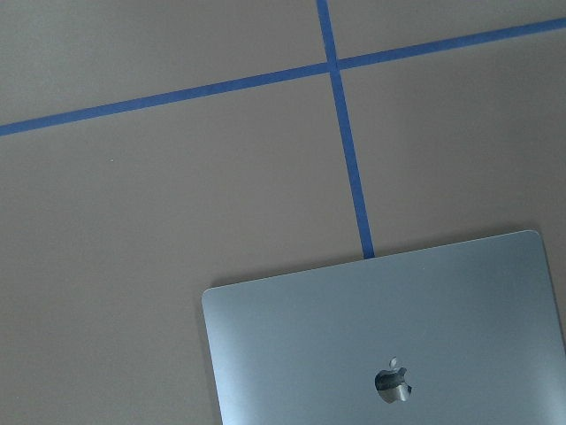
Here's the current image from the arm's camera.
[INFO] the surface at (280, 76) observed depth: 38.3 cm
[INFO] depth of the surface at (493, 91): 37.4 cm
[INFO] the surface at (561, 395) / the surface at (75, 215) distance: 46.6 cm
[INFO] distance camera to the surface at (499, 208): 36.9 cm
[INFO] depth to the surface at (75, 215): 38.6 cm
